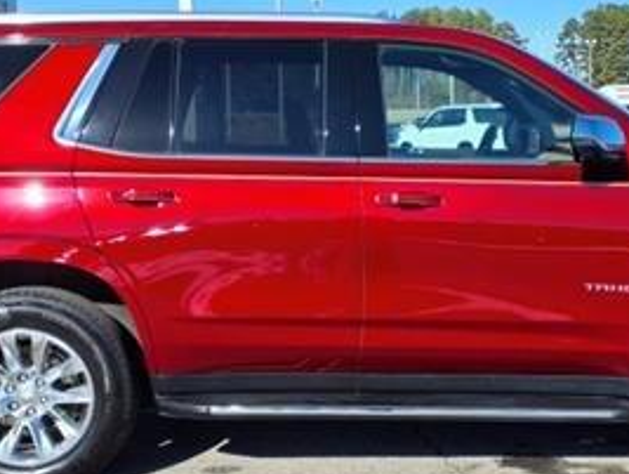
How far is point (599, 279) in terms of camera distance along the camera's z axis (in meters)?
4.62

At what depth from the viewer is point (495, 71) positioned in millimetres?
4857

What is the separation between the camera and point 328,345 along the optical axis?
15.5 ft

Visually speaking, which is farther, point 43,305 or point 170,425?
point 170,425

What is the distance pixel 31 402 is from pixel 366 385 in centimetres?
138

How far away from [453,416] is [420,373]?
8.6 inches

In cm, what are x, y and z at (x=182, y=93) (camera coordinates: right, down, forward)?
(-55, -60, 483)

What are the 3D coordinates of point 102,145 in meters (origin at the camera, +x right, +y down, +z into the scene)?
(-0.87, -0.38, 4.79)

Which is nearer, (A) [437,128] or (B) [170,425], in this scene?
(A) [437,128]

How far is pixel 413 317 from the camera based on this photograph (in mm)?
4674

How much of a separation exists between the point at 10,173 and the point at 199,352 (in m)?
1.06

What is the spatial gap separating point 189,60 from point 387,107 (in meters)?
0.85

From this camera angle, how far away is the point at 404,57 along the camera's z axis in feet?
15.9

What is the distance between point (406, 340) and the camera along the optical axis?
4.70m

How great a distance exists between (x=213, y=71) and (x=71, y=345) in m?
1.26

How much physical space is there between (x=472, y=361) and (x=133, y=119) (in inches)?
67.5

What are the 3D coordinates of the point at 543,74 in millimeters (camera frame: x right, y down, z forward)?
(956, -680, 4806)

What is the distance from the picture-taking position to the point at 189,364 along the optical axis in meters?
4.81

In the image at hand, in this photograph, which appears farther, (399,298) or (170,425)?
(170,425)

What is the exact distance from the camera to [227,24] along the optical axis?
491 cm

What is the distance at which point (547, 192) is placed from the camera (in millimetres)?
4623
